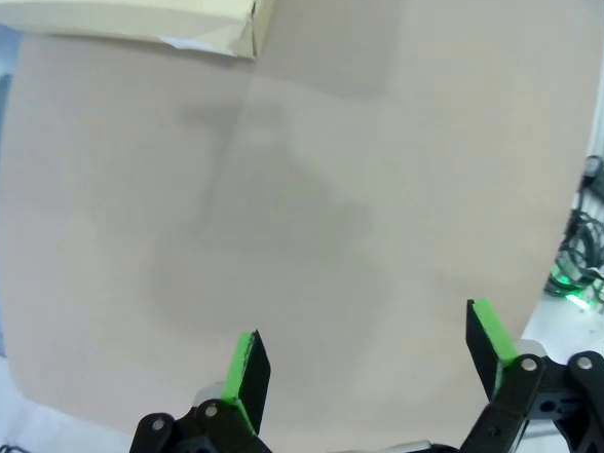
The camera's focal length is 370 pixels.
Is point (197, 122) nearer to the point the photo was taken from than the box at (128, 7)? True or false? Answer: False
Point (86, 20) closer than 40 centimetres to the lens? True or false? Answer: True
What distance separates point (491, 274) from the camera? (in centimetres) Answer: Around 36.0 centimetres.
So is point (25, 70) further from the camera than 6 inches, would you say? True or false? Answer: True
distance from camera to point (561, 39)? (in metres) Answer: Approximately 0.298 metres.
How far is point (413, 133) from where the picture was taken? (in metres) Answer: Roughly 0.311 metres.
